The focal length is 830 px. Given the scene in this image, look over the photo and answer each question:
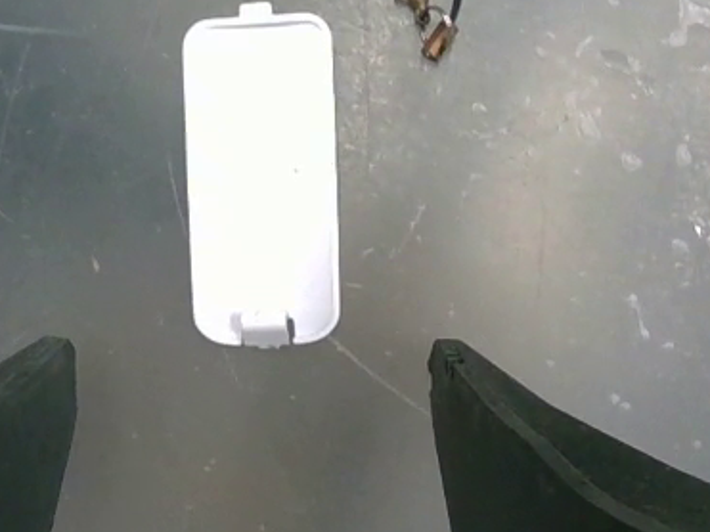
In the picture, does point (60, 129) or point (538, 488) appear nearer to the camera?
point (538, 488)

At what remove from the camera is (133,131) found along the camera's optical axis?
0.159 metres

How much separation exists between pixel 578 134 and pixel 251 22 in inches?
2.52

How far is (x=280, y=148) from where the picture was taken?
156 mm

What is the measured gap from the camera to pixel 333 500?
0.524 feet

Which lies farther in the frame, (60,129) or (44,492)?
(60,129)

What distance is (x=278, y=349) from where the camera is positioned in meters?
0.159

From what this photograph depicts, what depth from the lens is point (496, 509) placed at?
0.342ft

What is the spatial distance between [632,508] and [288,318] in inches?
3.46

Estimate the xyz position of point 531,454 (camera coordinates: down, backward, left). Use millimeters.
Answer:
(20, -92, -19)

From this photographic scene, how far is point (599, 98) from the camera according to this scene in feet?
0.509

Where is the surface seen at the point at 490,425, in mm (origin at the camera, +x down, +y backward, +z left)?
(20, -106, -17)

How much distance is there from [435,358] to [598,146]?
0.162ft

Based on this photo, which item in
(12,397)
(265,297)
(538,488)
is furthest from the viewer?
(265,297)

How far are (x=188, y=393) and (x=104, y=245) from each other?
0.109ft

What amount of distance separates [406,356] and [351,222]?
0.027m

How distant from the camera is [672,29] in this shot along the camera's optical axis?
0.154 m

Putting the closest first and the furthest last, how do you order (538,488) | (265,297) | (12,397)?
(538,488) < (12,397) < (265,297)

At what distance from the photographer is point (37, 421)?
12.2cm

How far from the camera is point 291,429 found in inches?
6.28

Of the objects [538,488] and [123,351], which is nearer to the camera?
[538,488]

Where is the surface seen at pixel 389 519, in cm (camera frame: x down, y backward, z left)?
(4.8, -16.0, -0.6)

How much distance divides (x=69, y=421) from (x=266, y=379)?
0.124ft
